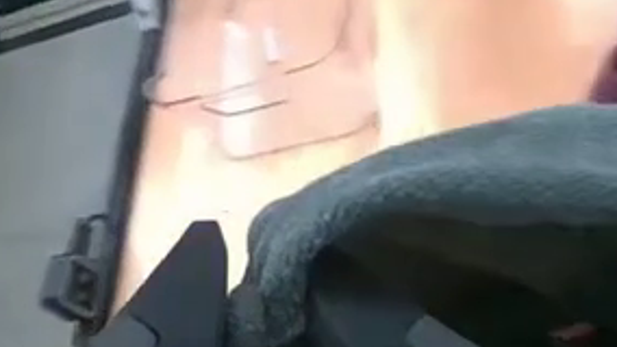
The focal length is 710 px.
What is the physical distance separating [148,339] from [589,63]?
0.550 meters

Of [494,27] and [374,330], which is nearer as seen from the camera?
[374,330]

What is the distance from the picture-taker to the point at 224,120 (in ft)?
2.216

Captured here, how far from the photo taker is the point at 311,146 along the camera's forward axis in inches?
24.45

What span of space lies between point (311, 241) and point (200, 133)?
60.0cm

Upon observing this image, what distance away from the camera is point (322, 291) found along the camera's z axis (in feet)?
0.271

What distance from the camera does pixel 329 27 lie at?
686 mm

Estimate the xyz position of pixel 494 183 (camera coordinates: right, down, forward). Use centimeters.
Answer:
(2.4, 0.1, 10.1)

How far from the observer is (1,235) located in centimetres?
213.0

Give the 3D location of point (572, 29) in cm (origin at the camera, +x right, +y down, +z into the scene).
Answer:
(19.9, -11.2, 58.3)

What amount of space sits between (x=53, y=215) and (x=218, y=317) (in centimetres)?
214.7

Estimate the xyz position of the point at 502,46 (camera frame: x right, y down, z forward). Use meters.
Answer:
(0.152, -0.103, 0.600)

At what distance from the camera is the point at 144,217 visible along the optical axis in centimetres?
65.2

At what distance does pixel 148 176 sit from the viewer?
2.222 feet

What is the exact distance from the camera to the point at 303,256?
0.091 metres

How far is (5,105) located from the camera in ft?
8.174

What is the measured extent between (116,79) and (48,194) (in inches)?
17.69

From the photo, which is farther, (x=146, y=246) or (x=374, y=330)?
(x=146, y=246)

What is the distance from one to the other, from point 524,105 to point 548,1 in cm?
10.2
